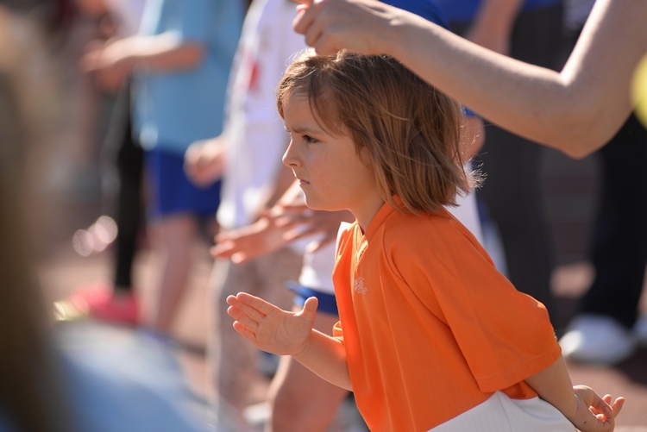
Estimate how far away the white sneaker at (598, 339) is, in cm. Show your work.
Opposite edges: (562, 336), (636, 345)
True span across the view ≈ 32.3 cm
Apparent span = √((636 − 562)² + (345 − 336)²) = 75 px
Focal length ≈ 1720 px
Distance from the camera = focal length × true span ÷ apparent span = 1720 × 32.3 ÷ 75 = 740.7 cm
